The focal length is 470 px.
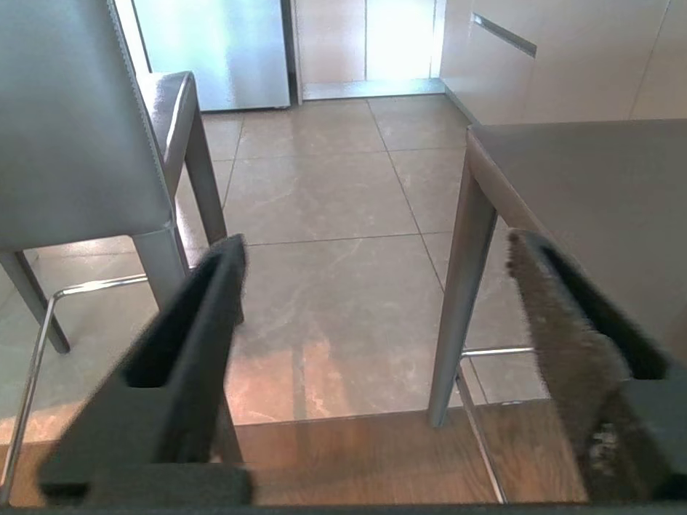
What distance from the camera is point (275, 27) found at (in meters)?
1.978

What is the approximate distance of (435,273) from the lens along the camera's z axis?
1194 millimetres

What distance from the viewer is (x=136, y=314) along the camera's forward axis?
1.089 m

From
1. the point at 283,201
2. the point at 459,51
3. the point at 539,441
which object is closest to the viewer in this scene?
the point at 539,441

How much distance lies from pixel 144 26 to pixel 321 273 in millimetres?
1461

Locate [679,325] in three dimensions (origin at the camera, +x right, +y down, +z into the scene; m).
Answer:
(0.170, 0.034, 0.231)

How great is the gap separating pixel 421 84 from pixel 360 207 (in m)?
1.133

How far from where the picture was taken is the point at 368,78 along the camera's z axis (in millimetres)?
2241

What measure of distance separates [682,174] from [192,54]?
202.9 centimetres

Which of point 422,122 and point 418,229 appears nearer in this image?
point 418,229

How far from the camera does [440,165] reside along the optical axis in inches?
65.98

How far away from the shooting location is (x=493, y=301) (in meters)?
1.104

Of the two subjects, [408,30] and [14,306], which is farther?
[408,30]

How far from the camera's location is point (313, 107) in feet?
7.237

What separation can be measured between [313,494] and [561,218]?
0.612 m

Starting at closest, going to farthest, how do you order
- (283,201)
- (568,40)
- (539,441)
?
(539,441), (568,40), (283,201)

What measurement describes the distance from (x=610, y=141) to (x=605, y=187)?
4.17 inches

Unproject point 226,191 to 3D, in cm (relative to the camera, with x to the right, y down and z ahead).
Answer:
(-39.9, -22.5, 158.1)

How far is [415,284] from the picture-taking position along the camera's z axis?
116.3cm

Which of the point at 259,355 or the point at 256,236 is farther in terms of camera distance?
the point at 256,236

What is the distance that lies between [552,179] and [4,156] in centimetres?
45.9

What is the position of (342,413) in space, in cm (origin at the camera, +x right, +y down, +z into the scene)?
(-0.3, 29.5, 86.9)

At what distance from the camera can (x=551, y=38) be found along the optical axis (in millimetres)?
1201
